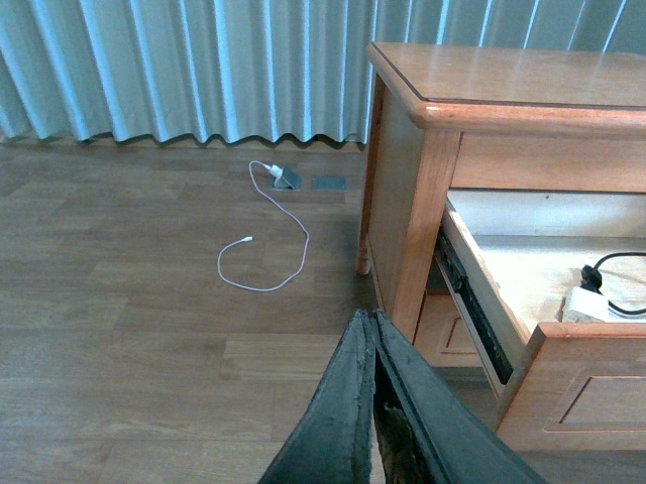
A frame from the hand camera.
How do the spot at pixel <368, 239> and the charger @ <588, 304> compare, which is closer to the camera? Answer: The charger @ <588, 304> is closer.
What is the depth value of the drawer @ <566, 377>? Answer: Estimated at 11.1 in.
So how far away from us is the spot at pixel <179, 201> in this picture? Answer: Around 51.4 in.
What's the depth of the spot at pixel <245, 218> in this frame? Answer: 48.1 in or so.
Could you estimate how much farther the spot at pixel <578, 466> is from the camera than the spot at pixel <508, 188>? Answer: The spot at pixel <578, 466> is farther by 6.3 in.
